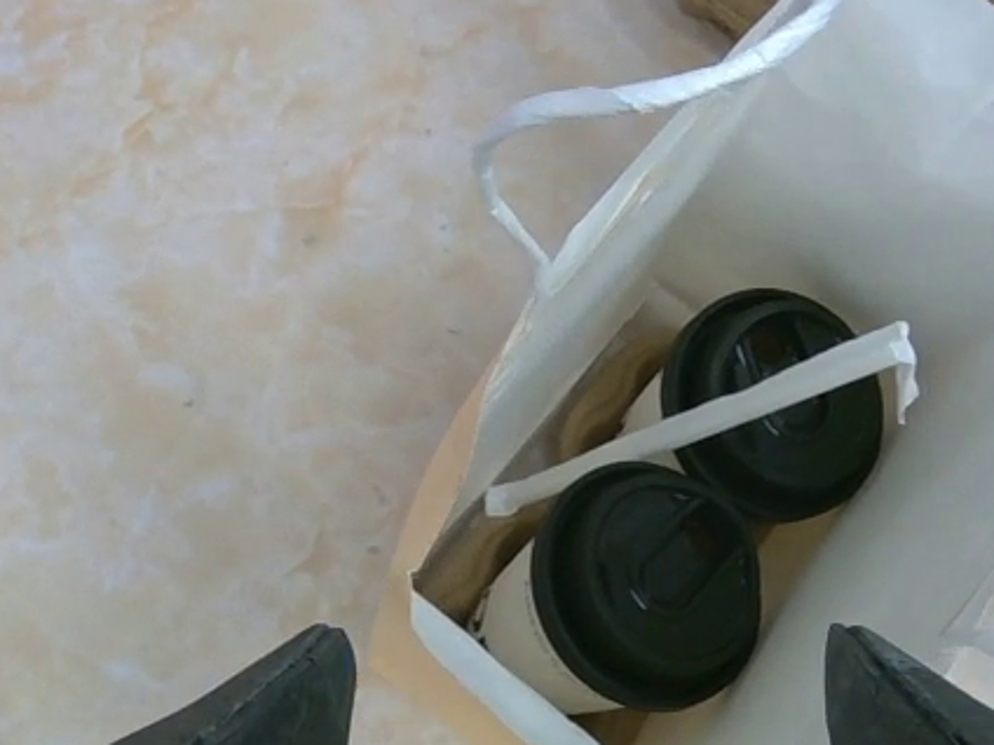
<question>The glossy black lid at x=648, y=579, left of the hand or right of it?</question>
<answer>right</answer>
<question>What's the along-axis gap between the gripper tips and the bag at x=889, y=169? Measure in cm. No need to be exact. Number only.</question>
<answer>21</answer>
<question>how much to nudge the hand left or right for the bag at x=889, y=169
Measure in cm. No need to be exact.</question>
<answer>10 to the right</answer>
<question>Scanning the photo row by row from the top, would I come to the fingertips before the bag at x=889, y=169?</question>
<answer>no</answer>
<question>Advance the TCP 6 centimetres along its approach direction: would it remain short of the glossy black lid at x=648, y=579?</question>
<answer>yes</answer>
